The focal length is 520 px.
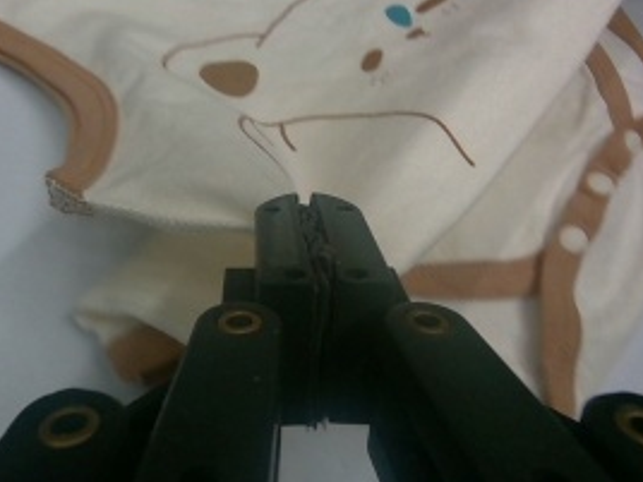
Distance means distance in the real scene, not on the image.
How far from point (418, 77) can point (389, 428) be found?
13.1 cm

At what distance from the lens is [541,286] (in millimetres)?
176

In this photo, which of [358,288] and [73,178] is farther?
[73,178]

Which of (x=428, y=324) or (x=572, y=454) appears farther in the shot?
(x=428, y=324)

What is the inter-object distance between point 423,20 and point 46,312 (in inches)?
6.62

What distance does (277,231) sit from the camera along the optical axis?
97 mm

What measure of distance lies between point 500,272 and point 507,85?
0.192 ft

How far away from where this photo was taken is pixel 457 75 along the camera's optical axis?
0.17 meters

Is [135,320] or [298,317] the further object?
[135,320]

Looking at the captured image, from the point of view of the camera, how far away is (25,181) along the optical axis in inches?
6.22

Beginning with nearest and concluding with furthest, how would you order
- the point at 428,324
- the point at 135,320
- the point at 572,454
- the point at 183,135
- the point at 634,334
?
1. the point at 572,454
2. the point at 428,324
3. the point at 135,320
4. the point at 183,135
5. the point at 634,334

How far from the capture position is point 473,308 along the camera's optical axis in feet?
0.56

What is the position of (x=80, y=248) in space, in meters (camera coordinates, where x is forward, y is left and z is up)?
(0.152, 0.074, -0.002)

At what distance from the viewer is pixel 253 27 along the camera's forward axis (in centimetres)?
20.4

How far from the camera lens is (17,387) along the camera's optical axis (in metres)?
0.13

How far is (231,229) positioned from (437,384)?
0.268ft

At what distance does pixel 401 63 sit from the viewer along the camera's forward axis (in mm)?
187

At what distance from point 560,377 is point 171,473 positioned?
0.14 meters

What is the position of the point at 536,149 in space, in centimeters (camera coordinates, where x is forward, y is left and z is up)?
(20.4, -7.9, 3.4)

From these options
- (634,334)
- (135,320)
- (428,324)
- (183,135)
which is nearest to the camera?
(428,324)

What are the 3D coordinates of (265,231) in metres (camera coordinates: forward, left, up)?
(0.097, 0.011, 0.002)

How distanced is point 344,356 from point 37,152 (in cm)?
13.5

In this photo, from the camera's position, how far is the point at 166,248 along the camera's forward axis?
0.15 metres
